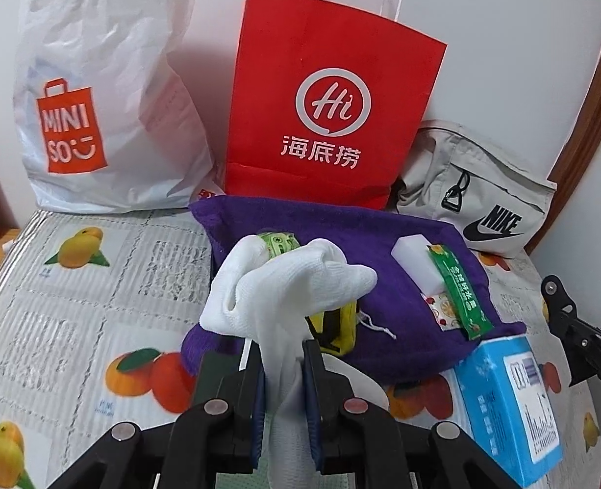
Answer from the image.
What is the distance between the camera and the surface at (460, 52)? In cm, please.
About 37.2 cm.
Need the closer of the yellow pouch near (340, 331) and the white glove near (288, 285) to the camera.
The white glove.
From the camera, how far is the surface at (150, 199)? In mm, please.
About 309 mm.
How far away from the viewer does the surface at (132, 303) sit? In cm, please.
About 24.6 cm.
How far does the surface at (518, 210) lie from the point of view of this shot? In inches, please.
About 16.2 in.
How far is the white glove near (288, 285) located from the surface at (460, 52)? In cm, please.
About 50.7 cm.
